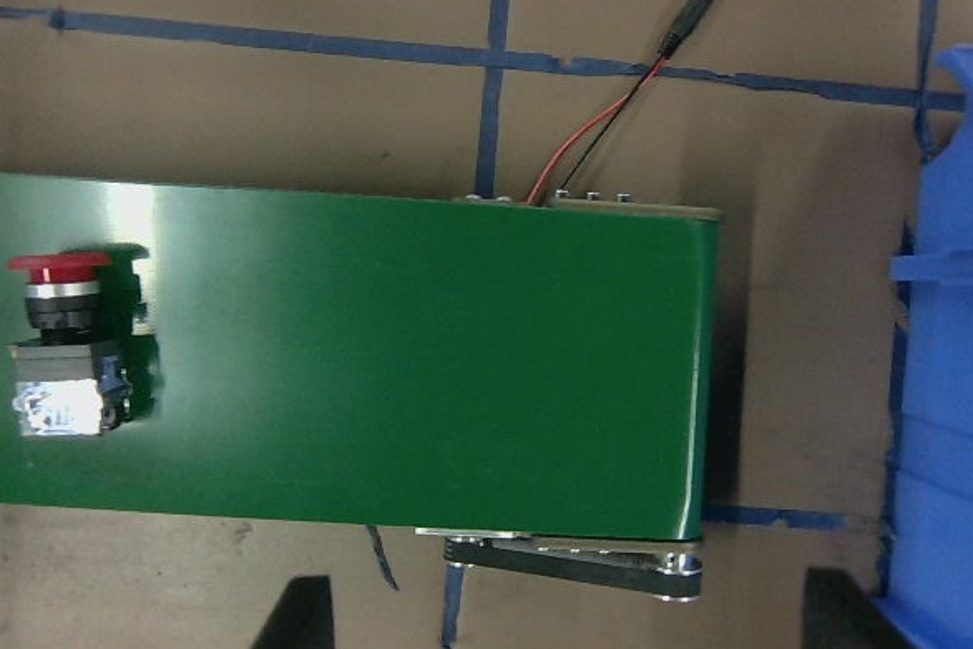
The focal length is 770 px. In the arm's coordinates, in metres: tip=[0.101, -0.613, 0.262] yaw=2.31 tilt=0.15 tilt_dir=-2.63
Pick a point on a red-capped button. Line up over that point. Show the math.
Red-capped button: pixel (50, 269)
Going straight down, the gripper lands at: (520, 452)
Error right in the picture ~ -0.201 m
Error up in the picture ~ 0.086 m
Picture right, in the arm's axes = (cos(yaw), sin(yaw)) = (cos(2.31), sin(2.31)) = (-0.674, 0.739)
Picture up, in the arm's axes = (-sin(yaw), cos(yaw)) = (-0.739, -0.674)
Move = error right * picture right + error up * picture up = -0.201 * (-0.674, 0.739) + 0.086 * (-0.739, -0.674) = (0.072, -0.207) m
Target = tip + move = (0.101, -0.613) + (0.072, -0.207) = (0.173, -0.820) m
Distance to move = sqrt(0.072**2 + (-0.207)**2) = 0.219 m
Lined up before moving (within 0.02 m)? 0.219 >= 0.02, so no
